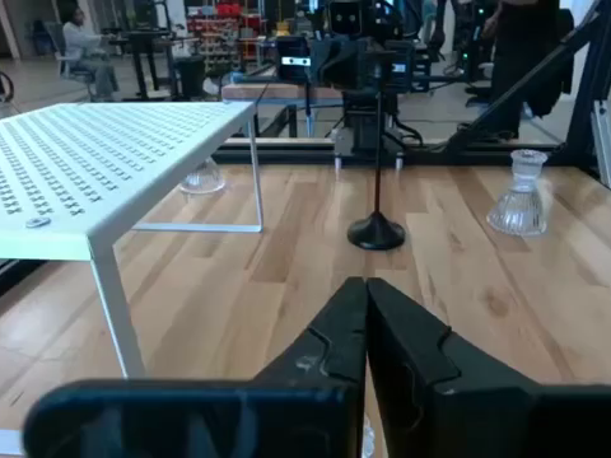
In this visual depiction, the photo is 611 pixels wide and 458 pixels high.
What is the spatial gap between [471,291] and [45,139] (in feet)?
1.324

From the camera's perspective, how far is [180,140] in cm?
33.1

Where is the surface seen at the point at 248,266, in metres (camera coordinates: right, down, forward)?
(-0.062, 0.041, 0.458)

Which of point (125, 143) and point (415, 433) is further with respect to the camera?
point (125, 143)

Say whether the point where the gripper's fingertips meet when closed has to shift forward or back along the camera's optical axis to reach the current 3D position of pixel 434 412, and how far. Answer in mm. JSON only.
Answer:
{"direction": "back", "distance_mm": 54}

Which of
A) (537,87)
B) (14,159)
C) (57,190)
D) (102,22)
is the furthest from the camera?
(102,22)

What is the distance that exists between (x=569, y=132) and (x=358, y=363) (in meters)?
0.811

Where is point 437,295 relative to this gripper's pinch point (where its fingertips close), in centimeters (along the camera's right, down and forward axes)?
(11.2, 4.5, 28.5)

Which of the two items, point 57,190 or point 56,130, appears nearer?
point 57,190

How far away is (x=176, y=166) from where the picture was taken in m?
0.277

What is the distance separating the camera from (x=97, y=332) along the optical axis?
367 mm

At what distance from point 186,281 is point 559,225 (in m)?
0.461

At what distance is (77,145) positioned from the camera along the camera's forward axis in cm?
32.5

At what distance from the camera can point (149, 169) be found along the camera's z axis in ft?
0.872

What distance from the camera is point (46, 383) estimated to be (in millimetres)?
317

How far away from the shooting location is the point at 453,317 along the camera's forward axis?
0.363 meters

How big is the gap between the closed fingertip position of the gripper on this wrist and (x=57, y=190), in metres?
0.206

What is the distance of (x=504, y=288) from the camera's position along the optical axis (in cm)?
39.9

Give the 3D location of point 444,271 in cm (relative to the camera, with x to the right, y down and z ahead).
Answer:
(14.8, 4.5, 43.0)

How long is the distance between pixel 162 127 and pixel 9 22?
4995 mm

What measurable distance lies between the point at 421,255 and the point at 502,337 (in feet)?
0.483

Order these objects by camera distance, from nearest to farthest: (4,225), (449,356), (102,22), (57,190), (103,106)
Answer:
(449,356)
(4,225)
(57,190)
(103,106)
(102,22)

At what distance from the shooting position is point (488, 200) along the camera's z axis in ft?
1.961

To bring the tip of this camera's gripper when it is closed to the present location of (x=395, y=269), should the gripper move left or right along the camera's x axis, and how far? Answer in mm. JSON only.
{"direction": "right", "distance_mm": 81}

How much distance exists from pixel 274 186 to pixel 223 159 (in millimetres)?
168

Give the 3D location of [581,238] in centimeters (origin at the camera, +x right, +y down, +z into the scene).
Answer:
(33.6, 1.2, 48.2)

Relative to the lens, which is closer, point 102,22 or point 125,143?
point 125,143
